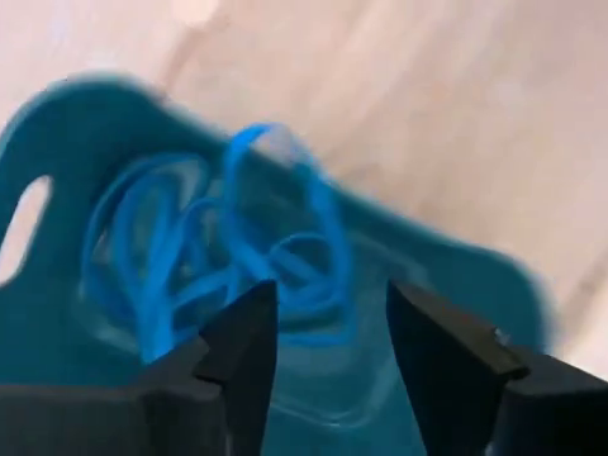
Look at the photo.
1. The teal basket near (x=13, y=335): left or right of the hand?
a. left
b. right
a
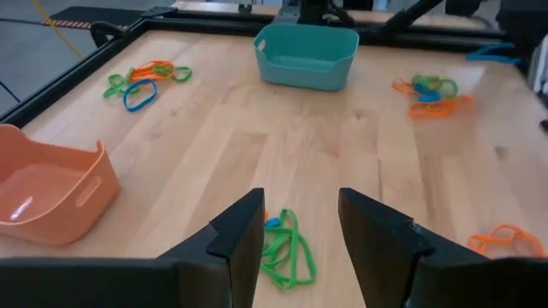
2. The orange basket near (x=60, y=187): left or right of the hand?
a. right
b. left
b
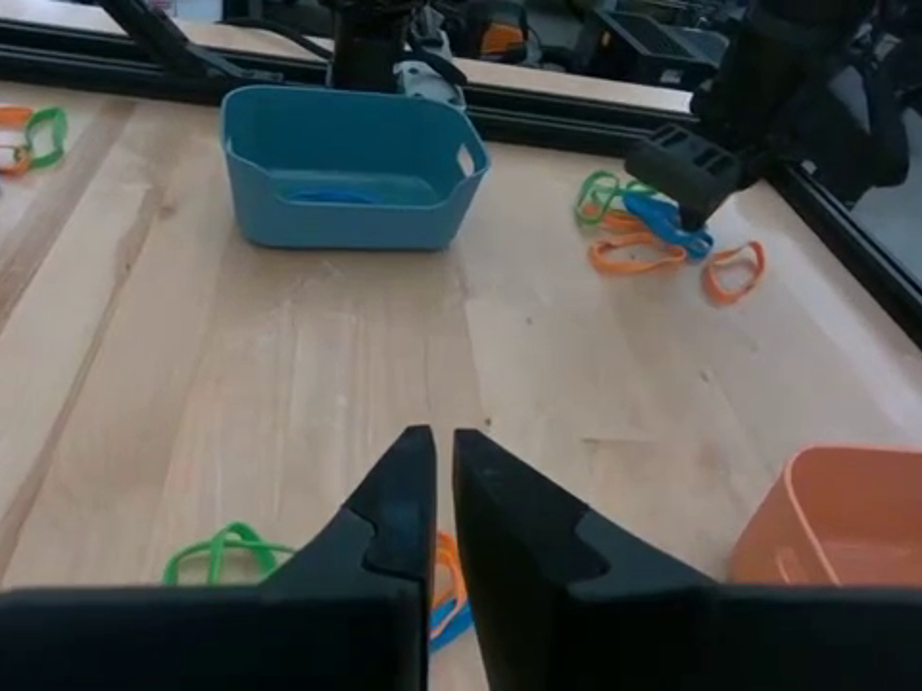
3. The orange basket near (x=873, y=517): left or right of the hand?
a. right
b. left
a
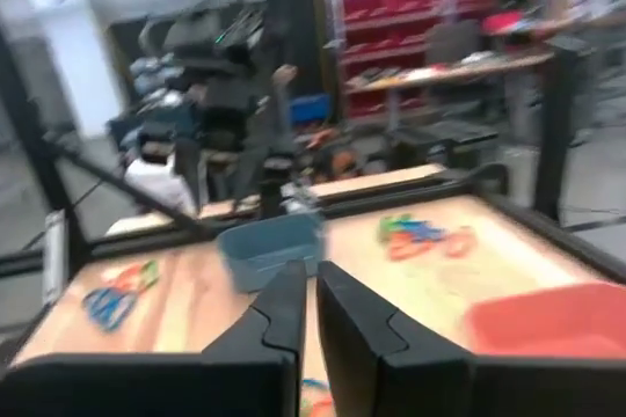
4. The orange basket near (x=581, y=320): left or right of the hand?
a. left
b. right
b
